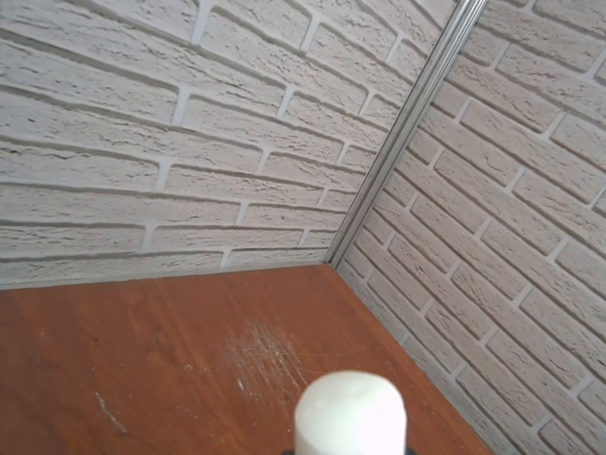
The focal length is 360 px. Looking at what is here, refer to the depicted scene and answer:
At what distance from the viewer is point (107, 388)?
1.317 ft

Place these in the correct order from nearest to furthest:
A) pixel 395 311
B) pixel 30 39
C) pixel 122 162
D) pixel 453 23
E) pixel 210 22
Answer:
pixel 30 39 → pixel 210 22 → pixel 122 162 → pixel 453 23 → pixel 395 311

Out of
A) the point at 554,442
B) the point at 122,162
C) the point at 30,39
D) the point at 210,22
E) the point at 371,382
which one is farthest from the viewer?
the point at 554,442

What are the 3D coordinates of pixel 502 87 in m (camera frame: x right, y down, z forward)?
(0.345, -0.223, 0.601)

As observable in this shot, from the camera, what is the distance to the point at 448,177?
670 millimetres

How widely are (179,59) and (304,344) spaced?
40.1 cm

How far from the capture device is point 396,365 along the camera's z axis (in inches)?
24.59

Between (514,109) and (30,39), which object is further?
(514,109)

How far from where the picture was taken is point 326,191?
0.74 m

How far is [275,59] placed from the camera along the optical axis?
52.0 cm

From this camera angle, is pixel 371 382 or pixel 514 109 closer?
pixel 371 382

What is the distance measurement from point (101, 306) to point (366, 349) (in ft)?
1.33

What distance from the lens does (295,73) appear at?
548mm

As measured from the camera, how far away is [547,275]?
53.7 cm

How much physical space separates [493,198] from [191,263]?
0.53m

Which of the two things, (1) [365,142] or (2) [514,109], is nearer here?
(2) [514,109]

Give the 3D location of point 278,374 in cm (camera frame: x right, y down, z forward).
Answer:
(-3.2, 19.5, 50.4)

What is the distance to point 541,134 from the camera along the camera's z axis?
55.2 centimetres

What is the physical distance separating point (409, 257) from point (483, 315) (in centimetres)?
18.1

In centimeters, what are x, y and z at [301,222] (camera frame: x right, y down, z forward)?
(0.2, -0.5, 74.7)

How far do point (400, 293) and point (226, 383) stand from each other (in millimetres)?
418

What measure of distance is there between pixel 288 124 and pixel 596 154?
1.537ft

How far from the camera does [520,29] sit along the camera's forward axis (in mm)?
583
